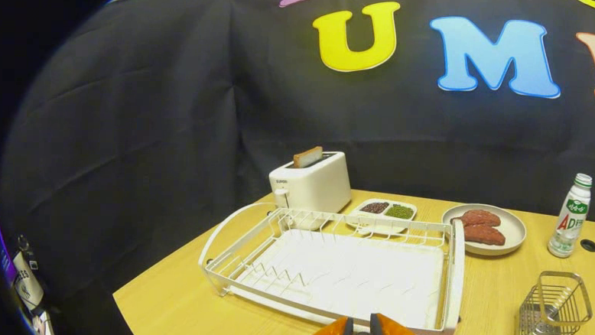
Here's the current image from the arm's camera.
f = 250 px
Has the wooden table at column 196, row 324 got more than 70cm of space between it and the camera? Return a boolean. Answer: False
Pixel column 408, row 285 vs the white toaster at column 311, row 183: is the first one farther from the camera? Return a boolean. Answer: False
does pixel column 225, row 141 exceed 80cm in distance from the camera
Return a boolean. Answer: True
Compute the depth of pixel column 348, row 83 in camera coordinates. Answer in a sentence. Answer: The camera depth at pixel column 348, row 83 is 78cm.
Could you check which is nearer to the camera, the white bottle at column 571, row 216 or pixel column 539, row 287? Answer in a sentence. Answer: Of the white bottle at column 571, row 216 and pixel column 539, row 287, the one in front from the camera's view is pixel column 539, row 287.
